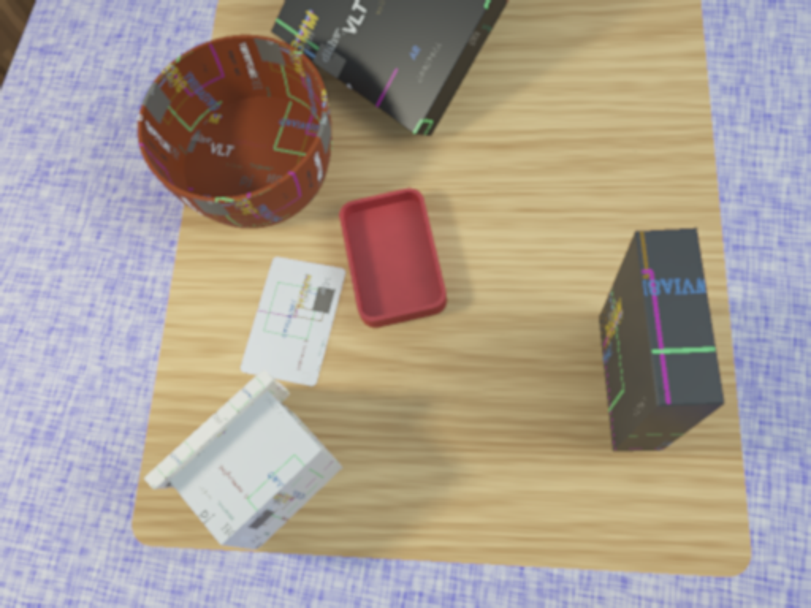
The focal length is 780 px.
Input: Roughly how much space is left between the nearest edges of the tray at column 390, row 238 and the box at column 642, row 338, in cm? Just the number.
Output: 10
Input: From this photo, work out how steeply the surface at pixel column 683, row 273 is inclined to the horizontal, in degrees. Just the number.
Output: 0
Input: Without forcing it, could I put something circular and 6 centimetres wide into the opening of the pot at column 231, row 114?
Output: yes
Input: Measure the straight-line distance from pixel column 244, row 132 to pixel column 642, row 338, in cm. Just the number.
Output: 35
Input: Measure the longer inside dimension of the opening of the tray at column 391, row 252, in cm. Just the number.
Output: 9
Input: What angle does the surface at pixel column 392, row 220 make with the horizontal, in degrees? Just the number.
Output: 0
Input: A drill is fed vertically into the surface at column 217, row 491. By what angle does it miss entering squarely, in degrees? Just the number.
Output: 0
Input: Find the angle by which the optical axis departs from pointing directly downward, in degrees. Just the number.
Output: 21
